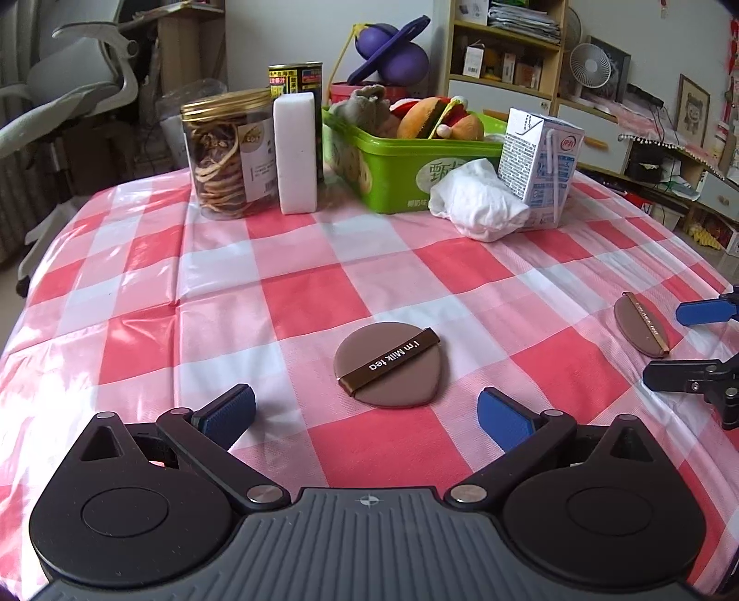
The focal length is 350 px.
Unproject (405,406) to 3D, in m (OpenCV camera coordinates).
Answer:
(0.017, 0.042, 0.152)

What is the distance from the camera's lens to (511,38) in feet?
2.567

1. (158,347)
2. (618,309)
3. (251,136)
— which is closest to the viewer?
(158,347)

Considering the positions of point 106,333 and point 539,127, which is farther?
point 539,127

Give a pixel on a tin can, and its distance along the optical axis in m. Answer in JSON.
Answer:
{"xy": [295, 78], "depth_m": 0.265}

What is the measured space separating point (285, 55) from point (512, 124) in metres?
1.225

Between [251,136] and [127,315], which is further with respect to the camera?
[251,136]

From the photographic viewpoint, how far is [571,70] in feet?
2.944

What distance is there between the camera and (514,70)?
0.939m

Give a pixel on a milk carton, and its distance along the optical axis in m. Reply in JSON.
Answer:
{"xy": [540, 168], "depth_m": 0.247}

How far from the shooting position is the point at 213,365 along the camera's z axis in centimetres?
16.7

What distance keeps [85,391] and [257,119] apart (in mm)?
240

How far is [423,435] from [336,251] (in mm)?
150

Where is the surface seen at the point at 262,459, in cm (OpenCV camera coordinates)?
(-4.5, 6.1, 13.1)

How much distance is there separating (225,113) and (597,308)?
1.050 ft

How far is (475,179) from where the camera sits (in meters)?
0.249

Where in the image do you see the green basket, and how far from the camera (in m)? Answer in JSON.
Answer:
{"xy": [407, 175], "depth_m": 0.271}

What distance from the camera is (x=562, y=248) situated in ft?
0.885

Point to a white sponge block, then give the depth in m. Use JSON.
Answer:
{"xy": [296, 153], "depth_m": 0.252}

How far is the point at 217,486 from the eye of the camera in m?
0.062

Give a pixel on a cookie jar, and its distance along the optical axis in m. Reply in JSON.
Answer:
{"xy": [227, 154], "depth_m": 0.250}

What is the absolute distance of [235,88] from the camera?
1112 mm
